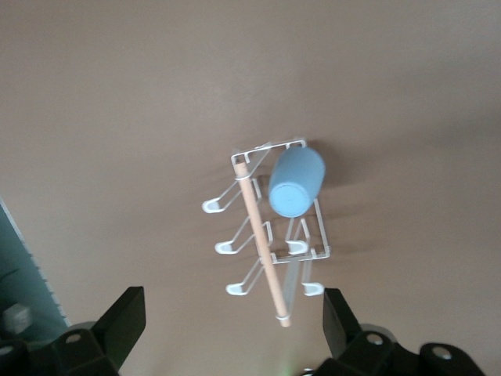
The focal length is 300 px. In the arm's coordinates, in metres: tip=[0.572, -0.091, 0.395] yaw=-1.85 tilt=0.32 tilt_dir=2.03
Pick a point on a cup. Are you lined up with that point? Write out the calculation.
Cup: pixel (297, 182)
Where the gripper would land: (289, 184)
Error right in the picture ≈ 0.009 m
Error up in the picture ≈ 0.002 m
Picture right, in the arm's axes = (cos(yaw), sin(yaw)) = (cos(-1.85), sin(-1.85)) = (-0.276, -0.961)
Picture up, in the arm's axes = (-sin(yaw), cos(yaw)) = (0.961, -0.276)
Move = error right × picture right + error up × picture up = 0.009 × (-0.276, -0.961) + 0.002 × (0.961, -0.276) = (-0.001, -0.009) m
Goal = tip + move = (0.572, -0.091) + (-0.001, -0.009) = (0.571, -0.100) m
Distance to move = √((-0.001)² + (-0.009)²) = 0.009 m
Lined up (within 0.02 m)? 0.009 < 0.02, so yes
